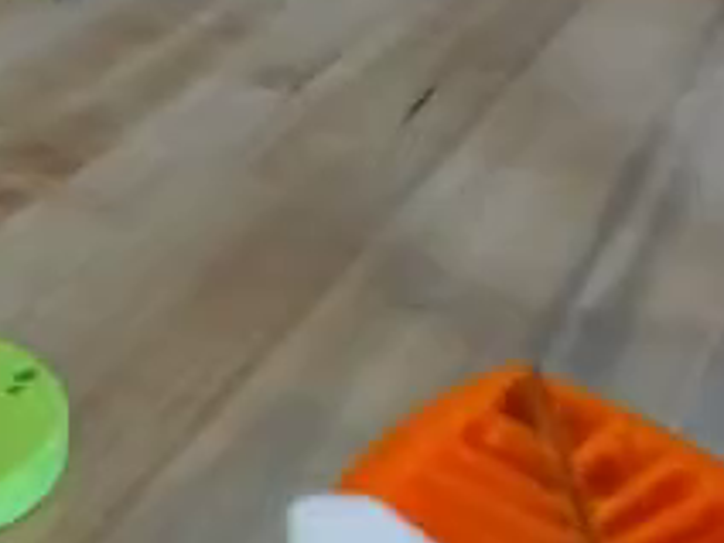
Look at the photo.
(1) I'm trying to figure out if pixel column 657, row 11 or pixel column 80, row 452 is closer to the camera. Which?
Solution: pixel column 80, row 452
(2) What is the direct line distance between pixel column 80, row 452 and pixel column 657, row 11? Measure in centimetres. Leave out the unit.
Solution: 54.8
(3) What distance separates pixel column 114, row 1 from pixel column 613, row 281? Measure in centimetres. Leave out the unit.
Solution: 35.5
